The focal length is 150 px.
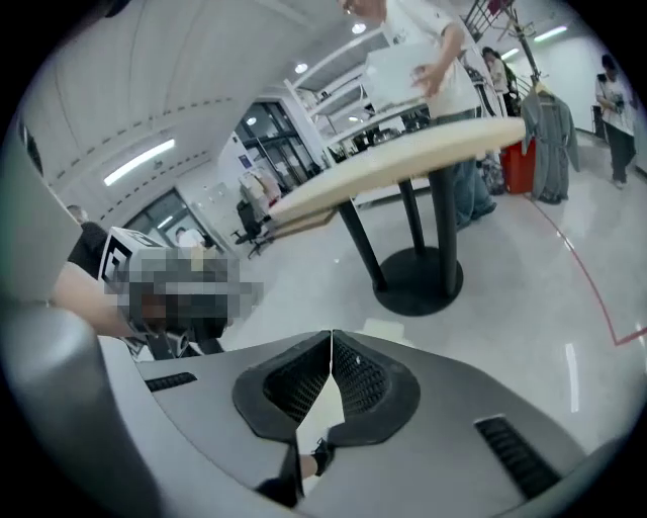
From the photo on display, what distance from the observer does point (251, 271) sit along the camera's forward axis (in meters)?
2.482

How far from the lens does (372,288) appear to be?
39.34 inches

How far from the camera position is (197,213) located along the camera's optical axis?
2.843 meters

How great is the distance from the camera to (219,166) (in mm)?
3275

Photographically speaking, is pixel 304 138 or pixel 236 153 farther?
pixel 304 138

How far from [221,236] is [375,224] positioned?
3.215 m

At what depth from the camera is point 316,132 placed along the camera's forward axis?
1.515m

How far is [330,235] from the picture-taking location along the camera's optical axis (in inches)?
78.72

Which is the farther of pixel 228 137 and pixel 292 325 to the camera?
pixel 228 137

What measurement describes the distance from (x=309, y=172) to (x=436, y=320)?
7.119 m

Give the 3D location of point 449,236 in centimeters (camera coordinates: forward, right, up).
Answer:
(47.2, 43.9, 8.0)

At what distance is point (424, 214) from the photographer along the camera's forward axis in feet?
4.340

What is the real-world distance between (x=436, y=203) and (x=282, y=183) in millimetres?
5764

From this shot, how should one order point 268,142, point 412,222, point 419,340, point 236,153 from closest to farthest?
point 419,340 → point 412,222 → point 236,153 → point 268,142

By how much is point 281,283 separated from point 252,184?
11.771 feet

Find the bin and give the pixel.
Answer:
[520,169]

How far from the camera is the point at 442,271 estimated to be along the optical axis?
602mm

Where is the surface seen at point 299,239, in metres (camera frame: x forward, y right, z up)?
(2.459, -0.489, 0.308)
